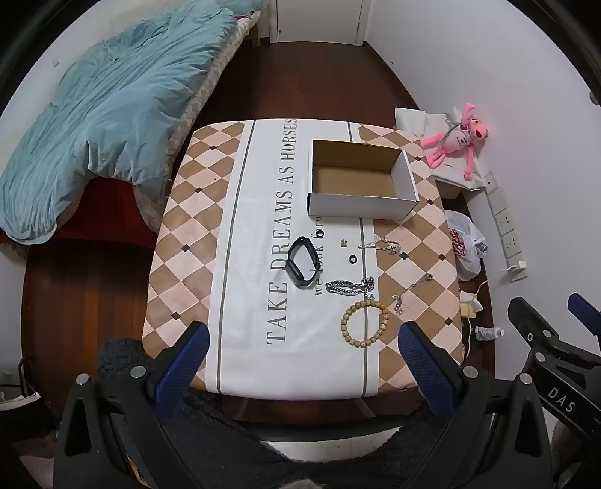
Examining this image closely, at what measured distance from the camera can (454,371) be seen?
6.5 cm

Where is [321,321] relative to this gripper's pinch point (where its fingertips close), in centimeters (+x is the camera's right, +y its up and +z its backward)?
(2.9, -6.5, -21.2)

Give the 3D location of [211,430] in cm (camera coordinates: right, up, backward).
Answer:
(-13.0, -24.8, -23.9)

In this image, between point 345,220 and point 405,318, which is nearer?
point 405,318

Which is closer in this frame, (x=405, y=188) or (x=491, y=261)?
(x=405, y=188)

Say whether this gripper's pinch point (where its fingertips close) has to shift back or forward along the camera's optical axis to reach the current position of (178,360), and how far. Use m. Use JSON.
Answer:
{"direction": "back", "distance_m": 0.053}

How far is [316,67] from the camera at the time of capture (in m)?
1.355

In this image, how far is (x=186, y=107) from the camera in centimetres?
50.5

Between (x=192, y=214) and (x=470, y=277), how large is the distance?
0.995 metres

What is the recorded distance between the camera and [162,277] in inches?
13.93

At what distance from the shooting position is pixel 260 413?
2.121 feet

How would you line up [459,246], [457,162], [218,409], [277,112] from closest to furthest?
1. [218,409]
2. [459,246]
3. [457,162]
4. [277,112]

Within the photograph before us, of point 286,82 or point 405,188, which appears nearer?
point 405,188

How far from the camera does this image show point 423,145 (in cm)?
79.4

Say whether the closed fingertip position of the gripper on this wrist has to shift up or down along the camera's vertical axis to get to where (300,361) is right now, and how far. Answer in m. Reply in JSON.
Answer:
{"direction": "down", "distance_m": 0.124}

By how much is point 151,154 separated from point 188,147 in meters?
0.103

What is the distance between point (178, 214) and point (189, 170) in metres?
0.110

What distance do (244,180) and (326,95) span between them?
1.200m

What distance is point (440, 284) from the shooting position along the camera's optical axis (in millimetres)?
365

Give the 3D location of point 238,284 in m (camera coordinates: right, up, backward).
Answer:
(-0.102, -0.046, -0.357)

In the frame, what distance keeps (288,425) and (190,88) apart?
0.861 m

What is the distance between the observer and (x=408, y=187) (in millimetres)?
364

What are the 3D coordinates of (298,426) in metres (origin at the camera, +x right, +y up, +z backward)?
(-0.008, -0.305, -0.329)

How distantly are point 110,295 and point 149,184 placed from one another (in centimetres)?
71.4

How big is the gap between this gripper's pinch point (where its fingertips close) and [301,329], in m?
0.221

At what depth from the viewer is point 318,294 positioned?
357 millimetres

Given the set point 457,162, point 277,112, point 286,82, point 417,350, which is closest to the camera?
point 417,350
